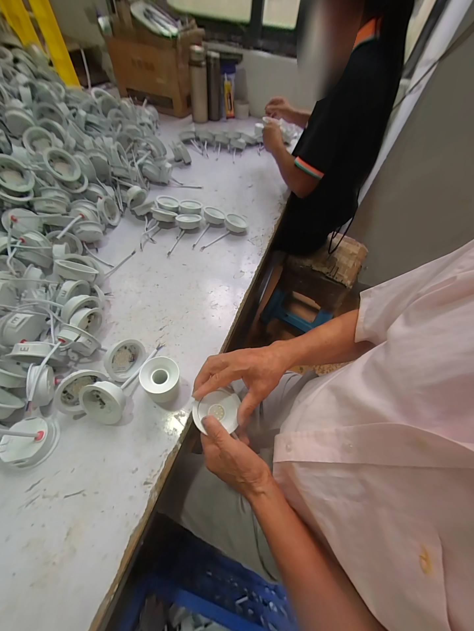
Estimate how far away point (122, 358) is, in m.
0.383
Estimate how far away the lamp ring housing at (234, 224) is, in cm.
66.3
